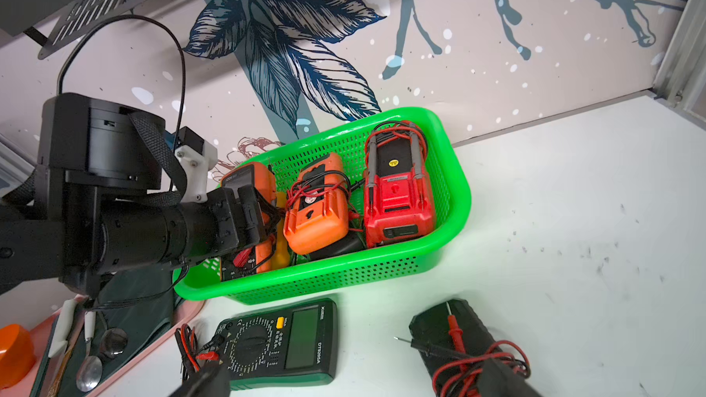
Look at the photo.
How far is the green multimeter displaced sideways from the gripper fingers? 8.6 cm to the left
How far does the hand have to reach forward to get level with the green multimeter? 15.3 cm
